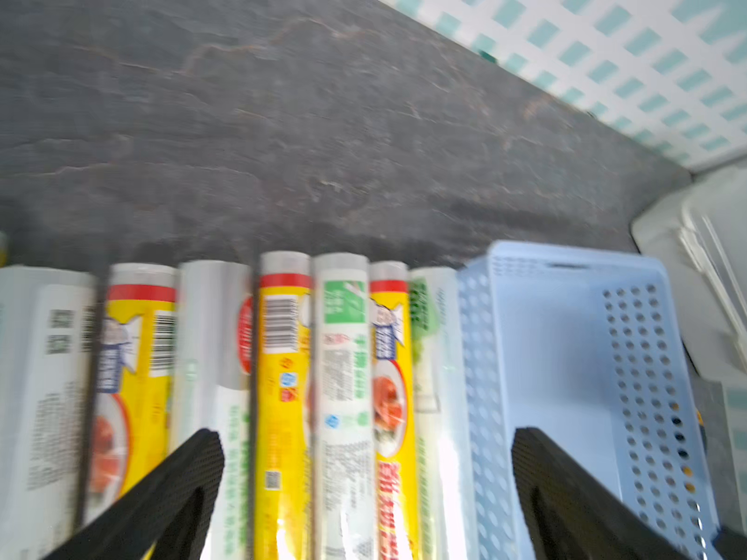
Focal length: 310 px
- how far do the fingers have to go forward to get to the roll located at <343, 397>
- About 10.5 centimeters
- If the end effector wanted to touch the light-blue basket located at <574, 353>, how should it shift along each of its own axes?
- Right by 25.8 centimeters; down by 16.3 centimeters; forward by 23.4 centimeters
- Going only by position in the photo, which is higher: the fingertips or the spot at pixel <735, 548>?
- The fingertips
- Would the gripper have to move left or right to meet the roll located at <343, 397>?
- Left
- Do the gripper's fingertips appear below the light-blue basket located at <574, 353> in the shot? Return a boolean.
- True
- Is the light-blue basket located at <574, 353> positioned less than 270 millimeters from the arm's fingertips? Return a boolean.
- False
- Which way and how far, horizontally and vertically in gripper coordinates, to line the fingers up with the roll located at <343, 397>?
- Left by 1.2 centimeters; down by 9.2 centimeters
